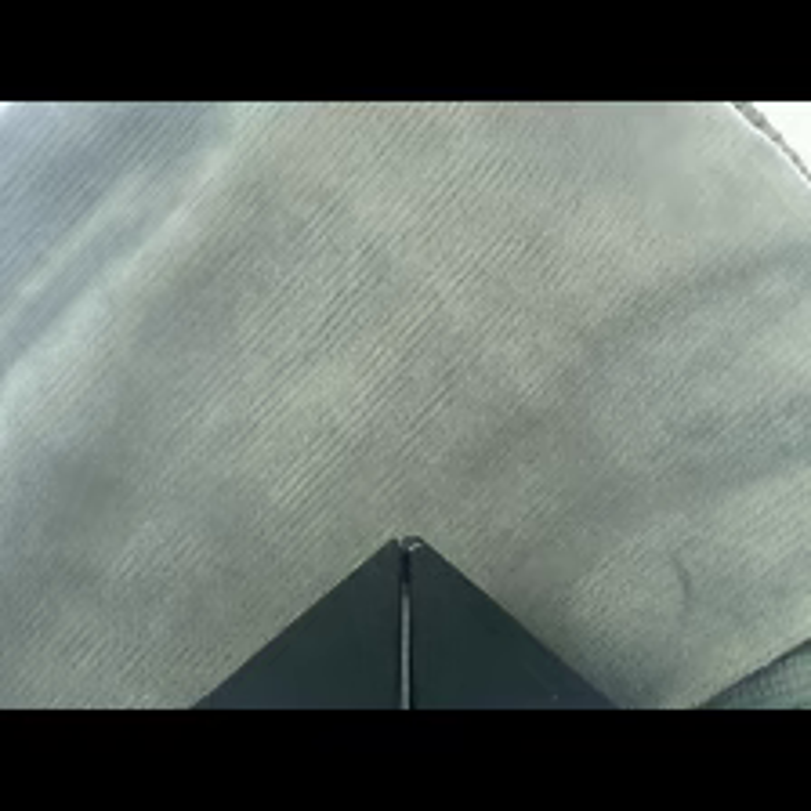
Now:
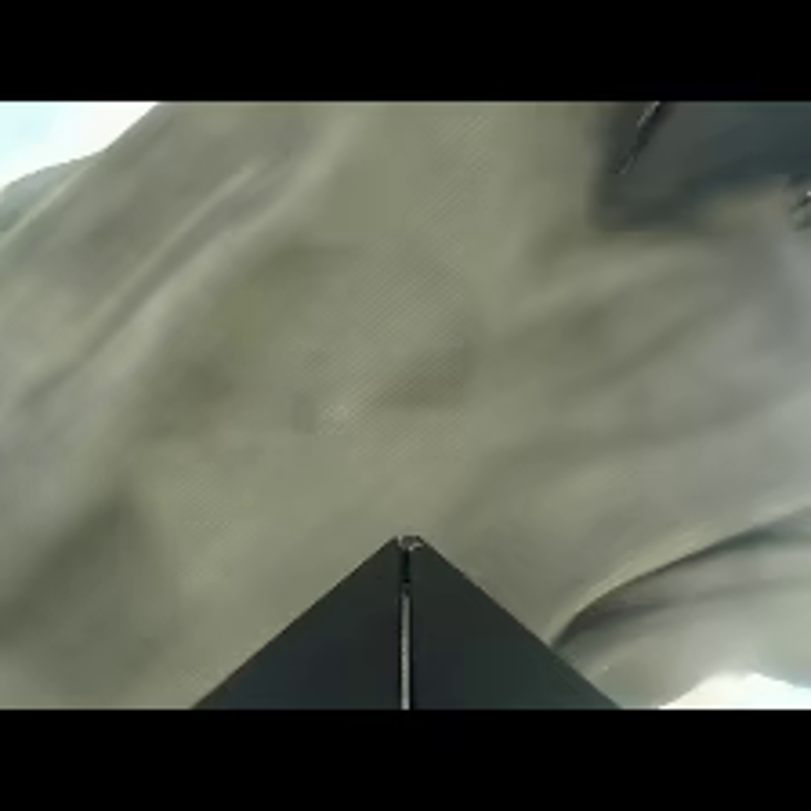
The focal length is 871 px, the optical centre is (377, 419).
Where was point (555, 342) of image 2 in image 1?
out of view
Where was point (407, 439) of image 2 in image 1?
out of view
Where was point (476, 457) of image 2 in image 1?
out of view
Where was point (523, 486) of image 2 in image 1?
out of view
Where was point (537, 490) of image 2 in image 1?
out of view
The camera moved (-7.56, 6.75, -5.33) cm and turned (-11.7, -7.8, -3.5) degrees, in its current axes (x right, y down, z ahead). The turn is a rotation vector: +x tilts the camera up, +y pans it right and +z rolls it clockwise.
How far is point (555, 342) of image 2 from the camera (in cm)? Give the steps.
In image 1: out of view, so can't triangulate
Depth by eye ≈ 21.6 cm
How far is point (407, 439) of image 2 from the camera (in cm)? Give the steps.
In image 1: out of view, so can't triangulate
Depth by eye ≈ 21.8 cm
